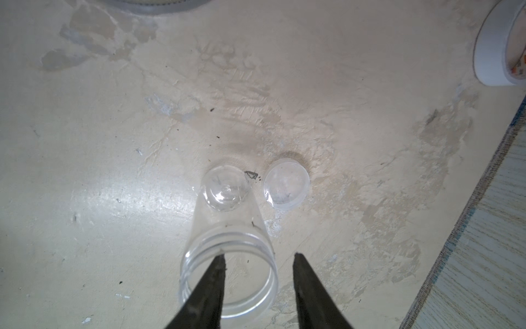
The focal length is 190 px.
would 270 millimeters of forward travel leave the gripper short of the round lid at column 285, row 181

no

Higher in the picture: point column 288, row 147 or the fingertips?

point column 288, row 147

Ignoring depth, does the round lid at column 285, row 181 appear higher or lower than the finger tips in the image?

higher

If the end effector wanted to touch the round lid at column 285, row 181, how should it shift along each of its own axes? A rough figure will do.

right: 28 millimeters, then down: 24 millimeters, then forward: 119 millimeters

